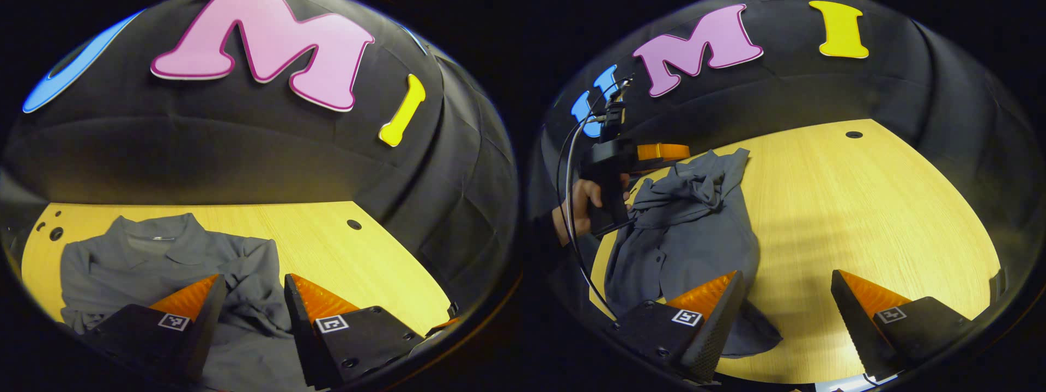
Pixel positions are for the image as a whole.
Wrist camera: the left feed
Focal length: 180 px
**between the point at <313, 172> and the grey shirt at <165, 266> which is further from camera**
Farther: the point at <313, 172>

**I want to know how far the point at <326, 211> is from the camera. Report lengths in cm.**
About 51.7 centimetres.

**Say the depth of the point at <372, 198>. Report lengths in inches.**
24.2 inches or so.

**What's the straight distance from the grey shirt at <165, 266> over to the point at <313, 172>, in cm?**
38.1 centimetres or so.

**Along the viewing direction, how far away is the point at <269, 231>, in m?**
0.386 metres or so.

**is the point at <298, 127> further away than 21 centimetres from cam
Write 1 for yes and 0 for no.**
1

